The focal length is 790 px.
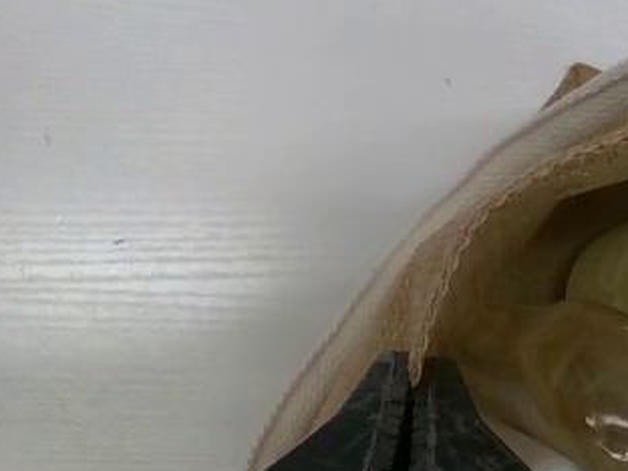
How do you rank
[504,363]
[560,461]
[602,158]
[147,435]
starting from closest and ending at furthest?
[602,158], [560,461], [504,363], [147,435]

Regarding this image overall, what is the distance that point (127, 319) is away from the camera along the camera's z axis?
0.367m

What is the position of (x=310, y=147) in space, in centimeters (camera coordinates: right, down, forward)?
(0.0, -4.1, 37.6)

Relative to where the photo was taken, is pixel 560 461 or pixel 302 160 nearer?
pixel 560 461

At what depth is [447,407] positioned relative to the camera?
0.109m

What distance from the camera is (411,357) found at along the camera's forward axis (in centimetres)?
13.3

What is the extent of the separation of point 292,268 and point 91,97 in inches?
4.60

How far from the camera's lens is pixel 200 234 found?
1.218 ft

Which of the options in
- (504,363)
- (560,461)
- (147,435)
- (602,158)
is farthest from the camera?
(147,435)

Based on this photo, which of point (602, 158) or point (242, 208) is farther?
point (242, 208)

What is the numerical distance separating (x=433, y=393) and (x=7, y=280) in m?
0.292

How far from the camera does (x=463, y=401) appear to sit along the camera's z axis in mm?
112

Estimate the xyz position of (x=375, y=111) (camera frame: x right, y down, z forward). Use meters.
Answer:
(0.030, -0.059, 0.379)

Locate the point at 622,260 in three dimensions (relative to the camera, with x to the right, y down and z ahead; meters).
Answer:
(0.105, 0.008, 0.256)

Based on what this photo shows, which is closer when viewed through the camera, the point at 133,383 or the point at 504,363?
the point at 504,363

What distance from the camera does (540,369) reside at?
0.240m

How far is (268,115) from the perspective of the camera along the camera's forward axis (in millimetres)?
377

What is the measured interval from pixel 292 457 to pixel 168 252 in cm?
28.4

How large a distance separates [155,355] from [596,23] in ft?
0.876

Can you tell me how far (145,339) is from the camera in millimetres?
367

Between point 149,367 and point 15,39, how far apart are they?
0.156 metres

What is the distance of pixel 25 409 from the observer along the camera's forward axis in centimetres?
36.3

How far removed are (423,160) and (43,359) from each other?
19.3 cm
